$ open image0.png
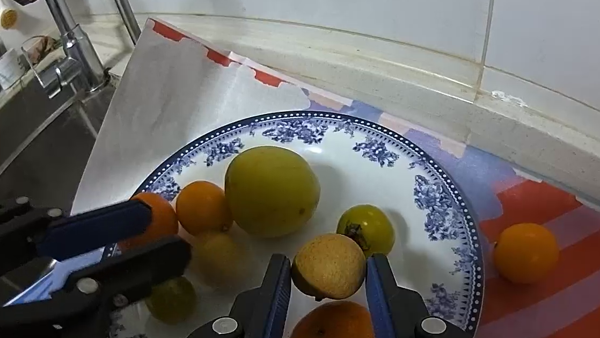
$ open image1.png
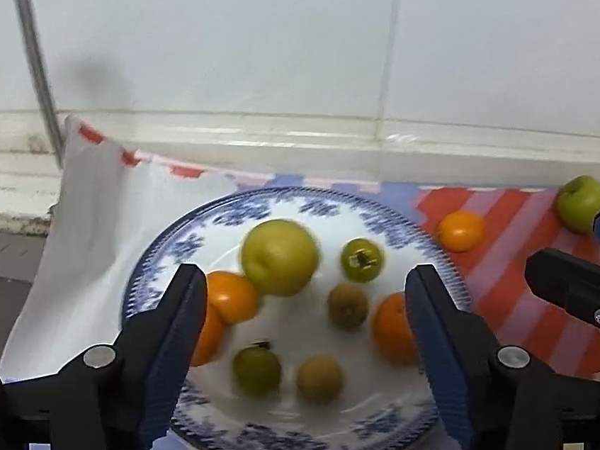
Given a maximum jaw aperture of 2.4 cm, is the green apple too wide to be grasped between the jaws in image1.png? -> yes
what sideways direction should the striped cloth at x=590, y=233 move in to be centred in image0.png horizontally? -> left
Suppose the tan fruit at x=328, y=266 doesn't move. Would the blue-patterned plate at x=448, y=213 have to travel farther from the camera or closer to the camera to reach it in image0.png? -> closer
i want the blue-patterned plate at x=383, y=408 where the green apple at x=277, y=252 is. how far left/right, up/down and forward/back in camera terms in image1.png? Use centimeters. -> 5.9 cm left / 8.1 cm up / 4.6 cm forward
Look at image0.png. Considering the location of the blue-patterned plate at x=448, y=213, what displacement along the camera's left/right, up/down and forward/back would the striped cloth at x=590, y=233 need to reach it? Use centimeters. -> 9.4 cm left / 1.5 cm up / 1.9 cm forward
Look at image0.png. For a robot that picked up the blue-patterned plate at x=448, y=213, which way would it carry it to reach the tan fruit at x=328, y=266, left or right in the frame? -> left
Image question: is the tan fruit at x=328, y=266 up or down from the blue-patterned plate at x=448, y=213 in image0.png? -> down
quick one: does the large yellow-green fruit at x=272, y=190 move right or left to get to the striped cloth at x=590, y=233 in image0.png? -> right
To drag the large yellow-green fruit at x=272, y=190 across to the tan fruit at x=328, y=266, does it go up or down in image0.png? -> down
